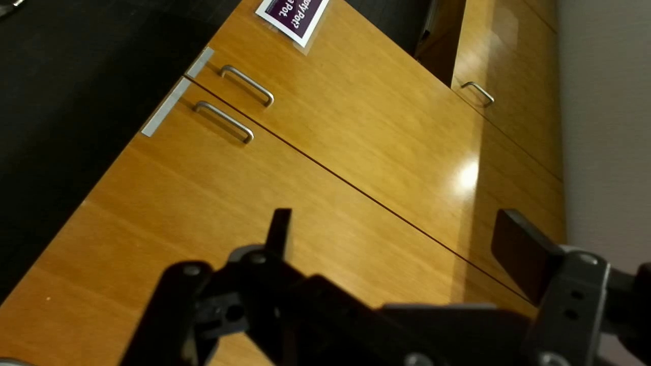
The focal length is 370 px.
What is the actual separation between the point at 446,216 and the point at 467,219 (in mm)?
67

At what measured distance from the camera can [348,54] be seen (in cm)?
83.0

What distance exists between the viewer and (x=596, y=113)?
3.777 ft

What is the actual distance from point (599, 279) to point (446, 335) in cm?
5.2

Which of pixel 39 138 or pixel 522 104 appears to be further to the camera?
pixel 522 104

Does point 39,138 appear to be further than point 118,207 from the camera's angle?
Yes

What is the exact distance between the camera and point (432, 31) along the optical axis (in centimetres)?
140.2

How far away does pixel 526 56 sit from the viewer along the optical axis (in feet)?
4.243

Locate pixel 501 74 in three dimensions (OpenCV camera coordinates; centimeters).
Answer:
(54.6, -33.8, 116.4)

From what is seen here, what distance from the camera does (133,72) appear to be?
119.2cm

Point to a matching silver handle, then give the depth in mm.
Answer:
(249, 82), 651 mm

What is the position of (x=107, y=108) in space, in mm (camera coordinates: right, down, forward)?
(-655, -225, 1119)

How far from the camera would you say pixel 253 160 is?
2.050 feet

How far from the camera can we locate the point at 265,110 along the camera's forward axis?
2.199 ft

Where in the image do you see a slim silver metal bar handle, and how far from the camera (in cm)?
(227, 118), 60.5 cm

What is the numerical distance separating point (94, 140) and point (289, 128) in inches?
28.06

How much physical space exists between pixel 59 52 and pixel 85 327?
3.277 feet

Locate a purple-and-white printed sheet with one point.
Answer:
(294, 16)

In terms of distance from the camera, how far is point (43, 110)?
1037 millimetres

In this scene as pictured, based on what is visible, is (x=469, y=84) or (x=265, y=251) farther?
(x=469, y=84)
